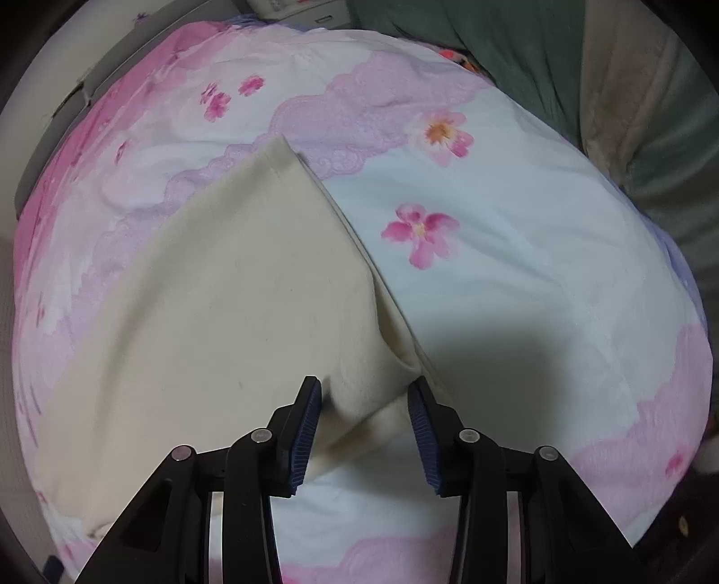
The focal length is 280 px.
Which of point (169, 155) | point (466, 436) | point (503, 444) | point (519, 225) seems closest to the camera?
point (466, 436)

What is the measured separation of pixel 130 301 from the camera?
182 millimetres

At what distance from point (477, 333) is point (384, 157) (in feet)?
0.465

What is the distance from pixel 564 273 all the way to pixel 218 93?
15.40 inches

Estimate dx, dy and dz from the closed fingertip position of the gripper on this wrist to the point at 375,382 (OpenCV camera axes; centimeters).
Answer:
(0.4, -0.4, -1.0)

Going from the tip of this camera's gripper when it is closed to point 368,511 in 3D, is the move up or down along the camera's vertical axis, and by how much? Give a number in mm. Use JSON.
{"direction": "down", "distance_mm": 84}

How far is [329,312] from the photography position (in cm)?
15.8

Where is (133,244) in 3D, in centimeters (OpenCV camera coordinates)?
(-24.1, -6.7, 20.7)

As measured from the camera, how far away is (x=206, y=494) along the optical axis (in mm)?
61

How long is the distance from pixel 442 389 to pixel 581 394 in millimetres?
85

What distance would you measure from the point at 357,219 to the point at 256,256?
2.90 inches

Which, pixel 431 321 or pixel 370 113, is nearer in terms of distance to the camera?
pixel 431 321

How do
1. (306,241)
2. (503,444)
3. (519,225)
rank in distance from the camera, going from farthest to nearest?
(306,241) > (519,225) > (503,444)

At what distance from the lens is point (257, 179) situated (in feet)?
0.633

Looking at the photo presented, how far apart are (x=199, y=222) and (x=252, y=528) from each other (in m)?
0.216

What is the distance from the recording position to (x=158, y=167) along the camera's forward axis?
0.732 feet

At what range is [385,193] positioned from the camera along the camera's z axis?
0.174 meters

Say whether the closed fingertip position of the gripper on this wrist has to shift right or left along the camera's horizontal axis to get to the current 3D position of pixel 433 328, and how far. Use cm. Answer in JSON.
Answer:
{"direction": "right", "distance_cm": 3.6}

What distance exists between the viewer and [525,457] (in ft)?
0.223

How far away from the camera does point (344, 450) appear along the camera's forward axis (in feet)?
0.454

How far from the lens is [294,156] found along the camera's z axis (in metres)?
0.193

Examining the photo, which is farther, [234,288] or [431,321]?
[234,288]

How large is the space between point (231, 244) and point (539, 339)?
0.213m

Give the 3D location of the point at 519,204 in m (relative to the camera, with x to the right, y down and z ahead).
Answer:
(0.099, -0.067, 0.146)

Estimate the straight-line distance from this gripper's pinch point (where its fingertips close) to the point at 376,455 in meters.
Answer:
0.048

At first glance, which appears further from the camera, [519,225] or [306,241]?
[306,241]

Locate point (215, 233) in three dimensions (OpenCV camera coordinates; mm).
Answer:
(-116, -59, 188)
